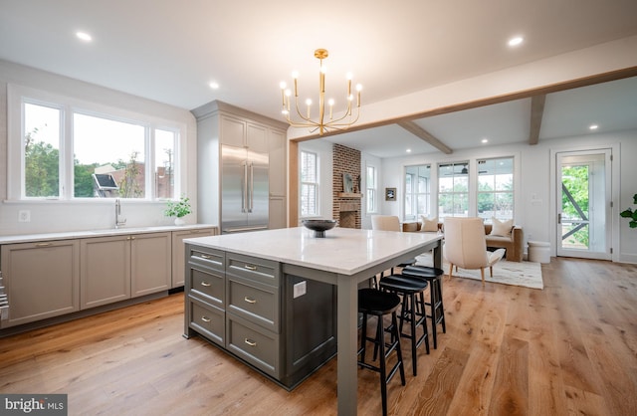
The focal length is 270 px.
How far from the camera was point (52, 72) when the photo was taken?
3.10m

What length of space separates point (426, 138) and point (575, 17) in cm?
380

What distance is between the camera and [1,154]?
2805mm

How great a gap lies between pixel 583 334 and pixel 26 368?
182 inches

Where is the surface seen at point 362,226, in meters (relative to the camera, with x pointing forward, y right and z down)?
(8.04, 1.30, 0.54)

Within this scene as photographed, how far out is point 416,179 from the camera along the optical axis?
877 cm

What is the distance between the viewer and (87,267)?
291cm

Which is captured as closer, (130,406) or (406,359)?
(130,406)

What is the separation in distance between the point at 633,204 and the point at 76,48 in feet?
30.1

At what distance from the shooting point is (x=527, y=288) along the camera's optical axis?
396 centimetres

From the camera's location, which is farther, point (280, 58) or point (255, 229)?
point (255, 229)

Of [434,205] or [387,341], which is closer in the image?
[387,341]

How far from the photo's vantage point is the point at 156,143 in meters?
4.06

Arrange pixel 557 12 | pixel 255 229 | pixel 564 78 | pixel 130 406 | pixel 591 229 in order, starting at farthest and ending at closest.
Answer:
1. pixel 591 229
2. pixel 255 229
3. pixel 564 78
4. pixel 557 12
5. pixel 130 406

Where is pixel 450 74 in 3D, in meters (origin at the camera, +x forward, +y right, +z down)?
(3.13, 1.51, -1.53)

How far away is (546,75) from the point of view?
2779 mm

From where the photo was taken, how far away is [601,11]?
82.8 inches

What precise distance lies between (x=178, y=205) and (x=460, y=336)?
3827mm

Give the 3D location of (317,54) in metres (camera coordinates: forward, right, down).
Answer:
(2.64, -0.01, -1.48)

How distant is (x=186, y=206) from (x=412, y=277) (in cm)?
330

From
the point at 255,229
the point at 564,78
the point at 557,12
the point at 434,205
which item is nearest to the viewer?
the point at 557,12

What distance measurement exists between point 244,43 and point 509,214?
725 cm

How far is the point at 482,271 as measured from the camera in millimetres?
4062
